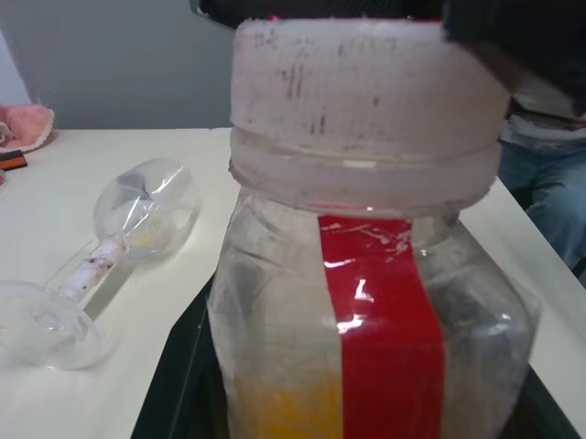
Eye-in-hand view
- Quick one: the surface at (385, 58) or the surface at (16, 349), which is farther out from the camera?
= surface at (16, 349)
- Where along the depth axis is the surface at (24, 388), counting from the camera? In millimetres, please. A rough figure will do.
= 201
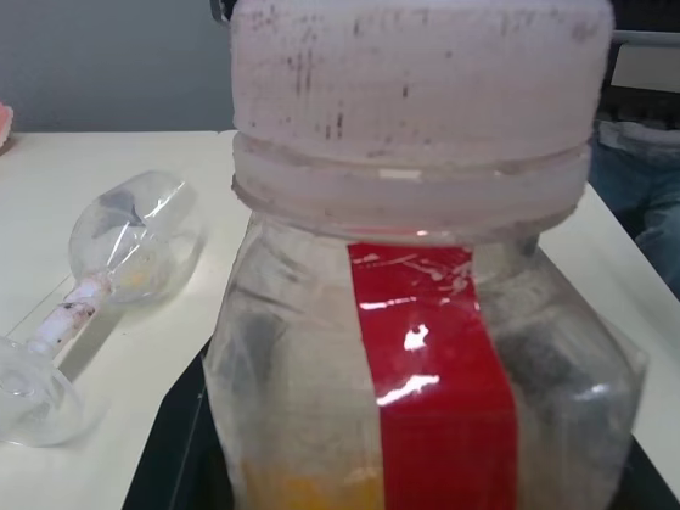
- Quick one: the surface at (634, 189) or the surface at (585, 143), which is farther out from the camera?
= surface at (634, 189)
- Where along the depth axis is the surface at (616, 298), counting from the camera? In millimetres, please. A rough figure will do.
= 307
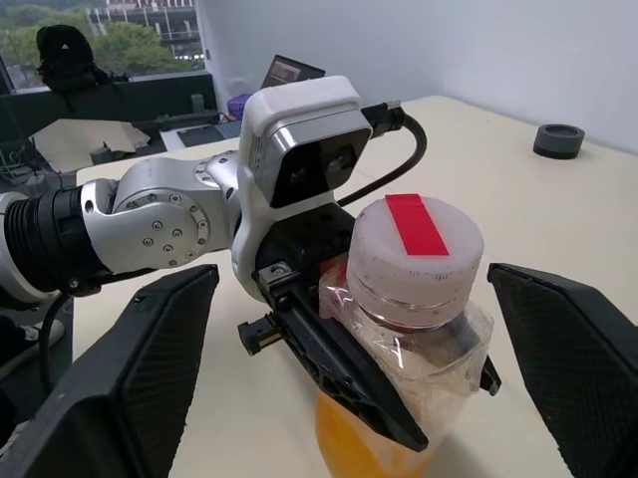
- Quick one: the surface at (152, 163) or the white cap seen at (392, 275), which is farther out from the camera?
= surface at (152, 163)
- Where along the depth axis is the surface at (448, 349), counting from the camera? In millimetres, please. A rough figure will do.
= 113
